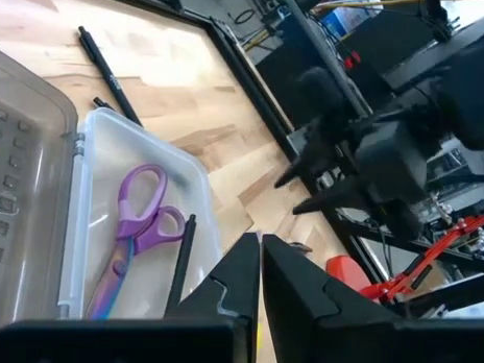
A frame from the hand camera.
If a left-to-right scan line sweeps across the photo, does it pass the gripper before or after the purple-handled scissors at x=141, y=234?
After.
Nudging the purple-handled scissors at x=141, y=234 so it sits further from the image's vertical centre line means moving it which way, left or right?
Left.
Laying a cloth over one half of the frame, left or right, which half leaves the black pen at x=86, y=39 uncovered?
Right.
Suppose you tipped the photo onto its side so its top edge faced right. Which of the black pen at x=86, y=39 or the purple-handled scissors at x=141, y=234 would sit nearer the right edge?
The black pen.
Scanning the gripper left-to-right across the camera view, does it line up with the black pen at x=86, y=39 before or after crossing where it is now?
Before.
